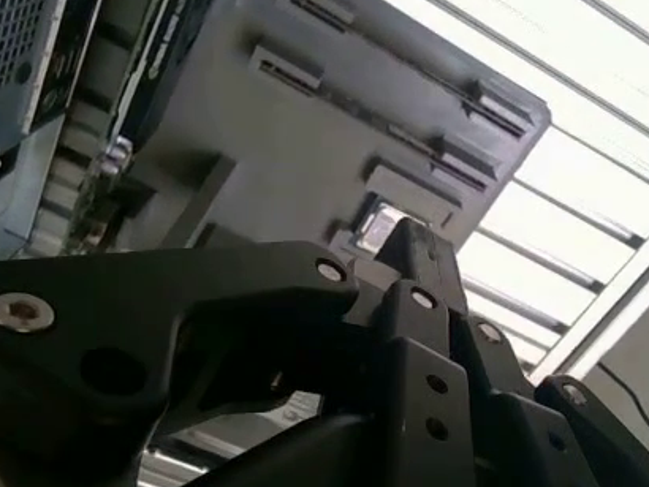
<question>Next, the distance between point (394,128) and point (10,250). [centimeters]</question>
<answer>~24.0 cm.</answer>
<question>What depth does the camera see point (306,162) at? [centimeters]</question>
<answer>~36.5 cm.</answer>
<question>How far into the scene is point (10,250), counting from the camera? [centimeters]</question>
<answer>~39.5 cm.</answer>
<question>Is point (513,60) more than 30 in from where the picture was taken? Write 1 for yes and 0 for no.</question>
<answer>0</answer>
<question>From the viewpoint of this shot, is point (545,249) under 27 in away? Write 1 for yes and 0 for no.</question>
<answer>1</answer>
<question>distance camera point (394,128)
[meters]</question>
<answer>~0.348 m.</answer>
